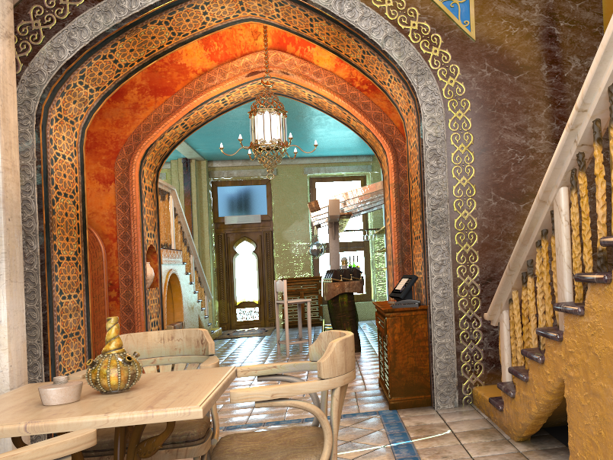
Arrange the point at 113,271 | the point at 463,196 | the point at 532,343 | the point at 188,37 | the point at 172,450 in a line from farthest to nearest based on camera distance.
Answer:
the point at 113,271
the point at 188,37
the point at 463,196
the point at 532,343
the point at 172,450

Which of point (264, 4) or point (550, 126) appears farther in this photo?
point (264, 4)

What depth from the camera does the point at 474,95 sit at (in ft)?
21.6

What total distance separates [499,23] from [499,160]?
4.74ft

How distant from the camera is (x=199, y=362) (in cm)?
422

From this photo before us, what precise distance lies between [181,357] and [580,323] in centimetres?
246

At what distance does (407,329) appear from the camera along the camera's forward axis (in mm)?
6565

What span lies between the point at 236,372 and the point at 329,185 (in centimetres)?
1437

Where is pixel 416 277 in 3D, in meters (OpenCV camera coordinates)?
(1.20, 0.52, 6.96)

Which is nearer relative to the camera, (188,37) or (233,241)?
(188,37)

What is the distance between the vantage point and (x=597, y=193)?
336 cm

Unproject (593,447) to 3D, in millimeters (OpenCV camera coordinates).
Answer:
(1610, 1220, 3359)

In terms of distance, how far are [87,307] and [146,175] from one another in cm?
316

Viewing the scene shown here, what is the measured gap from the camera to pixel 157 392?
9.83 ft

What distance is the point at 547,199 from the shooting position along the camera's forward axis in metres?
4.10

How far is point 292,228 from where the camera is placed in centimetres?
1759

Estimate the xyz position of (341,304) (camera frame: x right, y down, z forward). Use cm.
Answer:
(63, 127, 1113)

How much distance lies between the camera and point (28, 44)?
6.73m

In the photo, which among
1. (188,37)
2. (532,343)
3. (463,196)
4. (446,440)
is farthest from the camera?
(188,37)

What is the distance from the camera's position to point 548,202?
4.09 metres

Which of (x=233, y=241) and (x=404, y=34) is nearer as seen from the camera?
(x=404, y=34)

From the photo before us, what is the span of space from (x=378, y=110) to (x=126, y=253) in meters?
4.11

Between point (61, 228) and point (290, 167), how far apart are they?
10.9 metres
